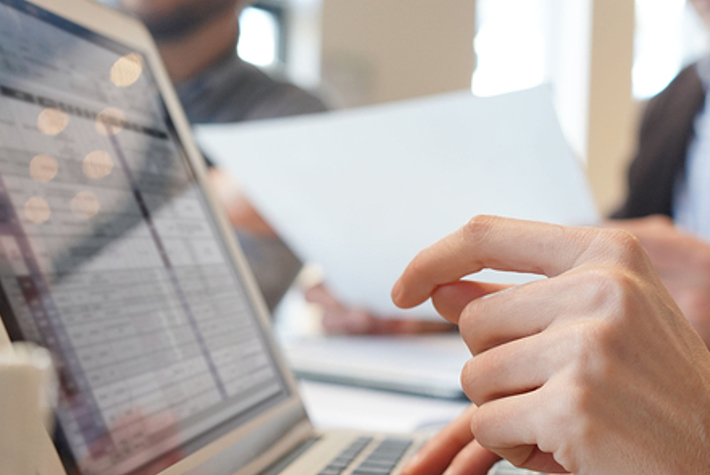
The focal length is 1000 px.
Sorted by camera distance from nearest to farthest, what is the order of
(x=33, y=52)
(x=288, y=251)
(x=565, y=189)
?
(x=33, y=52), (x=565, y=189), (x=288, y=251)

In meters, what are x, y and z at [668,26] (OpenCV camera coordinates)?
(1.73, -1.17, 5.35)

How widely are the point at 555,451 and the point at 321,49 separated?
138 inches

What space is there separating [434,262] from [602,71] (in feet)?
15.2

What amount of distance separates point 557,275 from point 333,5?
139 inches

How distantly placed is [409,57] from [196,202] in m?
3.53

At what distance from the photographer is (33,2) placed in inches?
18.5

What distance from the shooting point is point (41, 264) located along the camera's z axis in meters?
0.38

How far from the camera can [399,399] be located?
892mm

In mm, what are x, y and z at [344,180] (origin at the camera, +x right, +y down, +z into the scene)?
(-8, -50, 884)

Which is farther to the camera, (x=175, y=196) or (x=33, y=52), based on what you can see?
(x=175, y=196)

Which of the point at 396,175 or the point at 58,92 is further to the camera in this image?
the point at 396,175

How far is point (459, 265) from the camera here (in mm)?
392

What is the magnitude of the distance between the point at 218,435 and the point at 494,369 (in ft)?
0.52

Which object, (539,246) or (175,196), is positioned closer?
(539,246)

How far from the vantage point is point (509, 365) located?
380 mm

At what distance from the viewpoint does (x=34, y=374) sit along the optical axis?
253 millimetres

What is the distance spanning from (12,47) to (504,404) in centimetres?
25

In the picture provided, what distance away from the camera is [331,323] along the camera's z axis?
1276mm

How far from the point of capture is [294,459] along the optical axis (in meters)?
0.56

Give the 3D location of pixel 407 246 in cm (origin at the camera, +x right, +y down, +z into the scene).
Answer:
(5, 1, 93)

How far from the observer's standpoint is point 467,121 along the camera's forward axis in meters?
0.77

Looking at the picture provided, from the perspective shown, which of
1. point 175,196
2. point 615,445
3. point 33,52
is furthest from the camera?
point 175,196
